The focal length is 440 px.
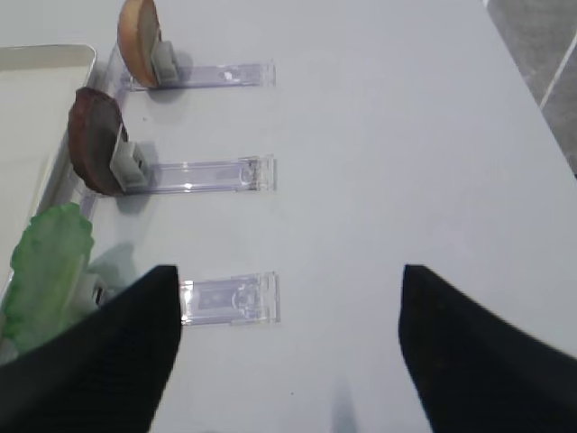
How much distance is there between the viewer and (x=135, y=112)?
476 mm

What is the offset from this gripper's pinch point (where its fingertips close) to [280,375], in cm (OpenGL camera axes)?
(-0.7, -9.6, -18.7)

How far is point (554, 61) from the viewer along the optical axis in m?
1.728

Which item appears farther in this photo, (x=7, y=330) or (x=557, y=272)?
(x=557, y=272)

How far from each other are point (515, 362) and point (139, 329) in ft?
0.233

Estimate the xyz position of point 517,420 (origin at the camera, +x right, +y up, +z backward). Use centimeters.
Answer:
(3.2, -3.1, -6.4)

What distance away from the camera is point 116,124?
1.303 ft

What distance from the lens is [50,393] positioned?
0.062 meters

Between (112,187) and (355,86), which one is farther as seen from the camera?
(355,86)

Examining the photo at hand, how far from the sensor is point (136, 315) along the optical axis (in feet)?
0.299

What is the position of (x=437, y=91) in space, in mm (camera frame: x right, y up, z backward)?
(158, 120, -477)

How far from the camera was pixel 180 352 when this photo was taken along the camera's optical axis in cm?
32.2

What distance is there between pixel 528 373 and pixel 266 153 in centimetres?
37.8

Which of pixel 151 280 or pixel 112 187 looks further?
pixel 112 187

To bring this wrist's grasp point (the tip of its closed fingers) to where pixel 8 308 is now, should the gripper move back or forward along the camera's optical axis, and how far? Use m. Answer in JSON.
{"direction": "forward", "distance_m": 0.121}

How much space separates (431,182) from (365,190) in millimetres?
61

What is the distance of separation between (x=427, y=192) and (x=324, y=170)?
0.096 metres

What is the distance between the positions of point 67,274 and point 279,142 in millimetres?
228

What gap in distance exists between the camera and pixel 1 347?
0.268m

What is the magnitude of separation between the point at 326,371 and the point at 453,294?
0.233 metres

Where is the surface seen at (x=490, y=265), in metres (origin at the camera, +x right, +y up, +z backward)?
(0.159, -0.050, -0.354)

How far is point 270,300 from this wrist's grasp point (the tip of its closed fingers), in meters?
0.226

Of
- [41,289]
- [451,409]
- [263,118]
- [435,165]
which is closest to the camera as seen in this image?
[451,409]

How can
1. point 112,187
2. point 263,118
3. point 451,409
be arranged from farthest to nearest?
point 263,118 > point 112,187 > point 451,409

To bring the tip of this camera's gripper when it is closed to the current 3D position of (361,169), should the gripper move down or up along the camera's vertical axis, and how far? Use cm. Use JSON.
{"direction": "up", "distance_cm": 5.7}

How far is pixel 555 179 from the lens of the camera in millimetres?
402

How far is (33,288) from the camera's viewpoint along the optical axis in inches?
10.29
